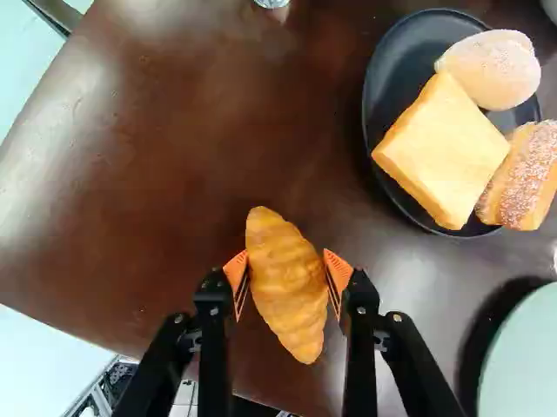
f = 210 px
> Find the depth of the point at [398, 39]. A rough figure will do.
approximately 21 centimetres
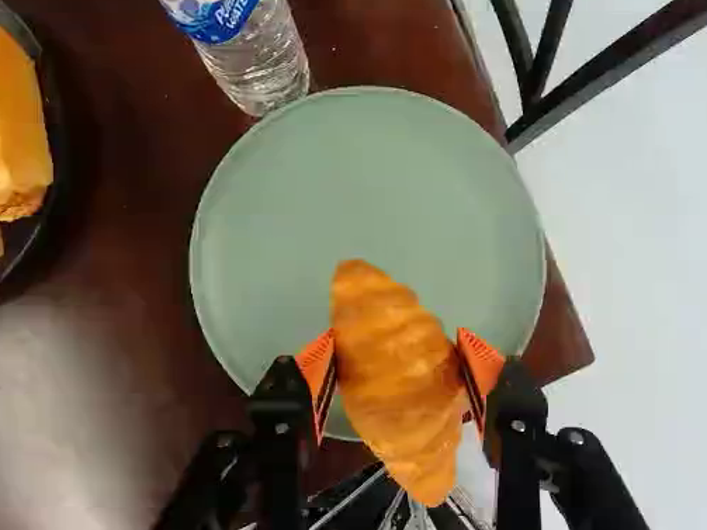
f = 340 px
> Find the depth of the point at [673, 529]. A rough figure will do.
approximately 91 centimetres
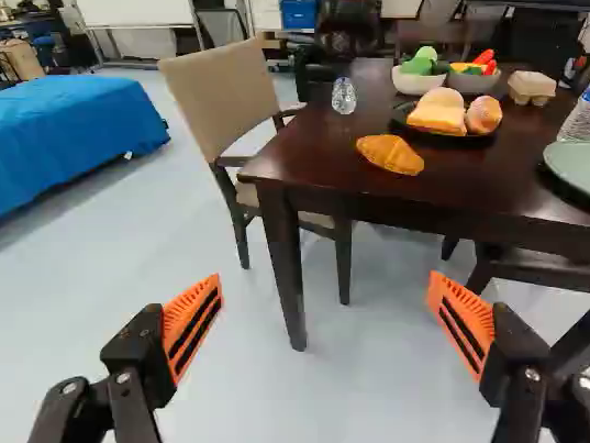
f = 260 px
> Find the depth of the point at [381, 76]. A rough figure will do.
approximately 96 centimetres
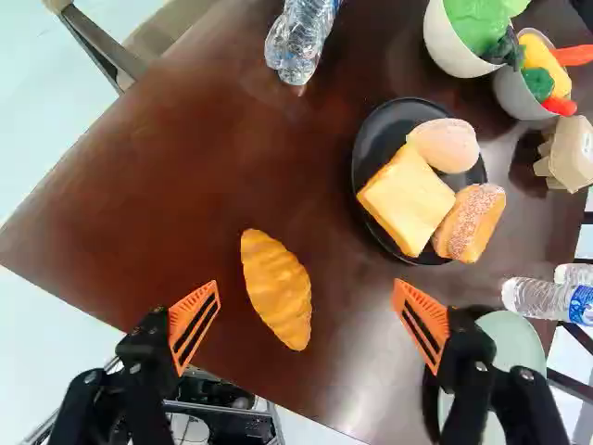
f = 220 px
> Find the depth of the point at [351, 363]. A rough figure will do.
approximately 29 centimetres
